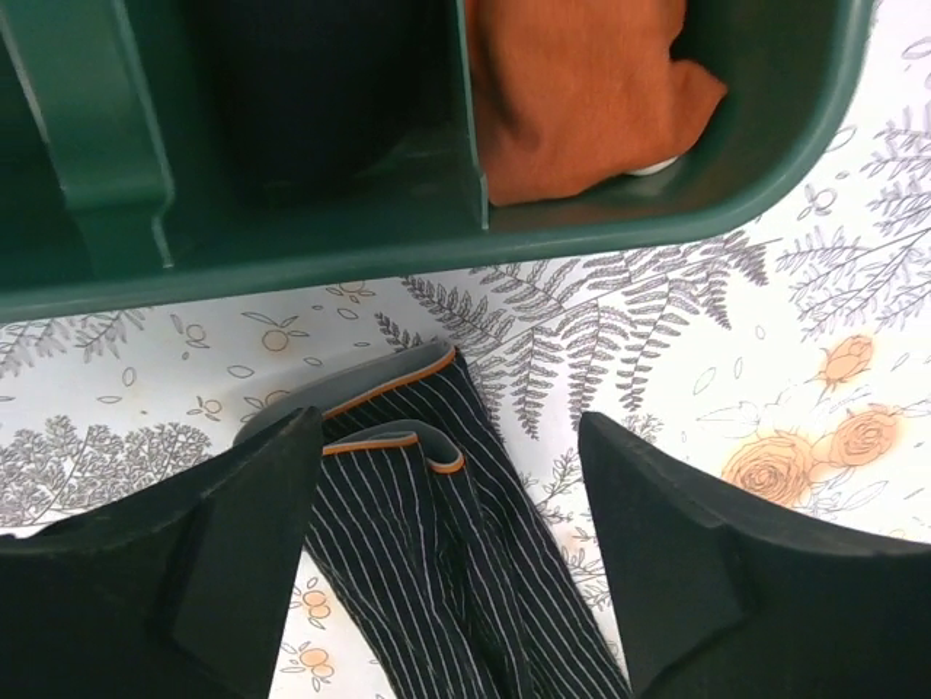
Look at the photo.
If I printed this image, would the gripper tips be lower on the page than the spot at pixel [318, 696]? No.
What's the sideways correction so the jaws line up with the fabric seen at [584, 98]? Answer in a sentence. That's 27 mm to the right.
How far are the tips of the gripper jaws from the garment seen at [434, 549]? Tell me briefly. My estimate: 64 mm.
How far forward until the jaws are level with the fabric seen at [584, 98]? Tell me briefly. 31 mm more.
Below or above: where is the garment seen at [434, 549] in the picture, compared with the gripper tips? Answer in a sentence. The garment seen at [434, 549] appears below the gripper tips in the picture.
